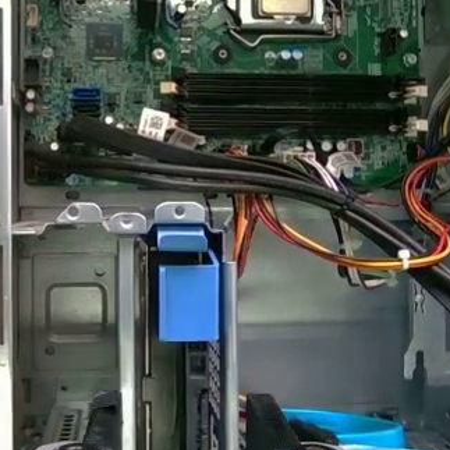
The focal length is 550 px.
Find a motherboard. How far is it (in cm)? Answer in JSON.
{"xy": [219, 2], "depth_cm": 33.8}
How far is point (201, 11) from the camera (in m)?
0.337
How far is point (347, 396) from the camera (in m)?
0.354
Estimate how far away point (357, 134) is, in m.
0.340
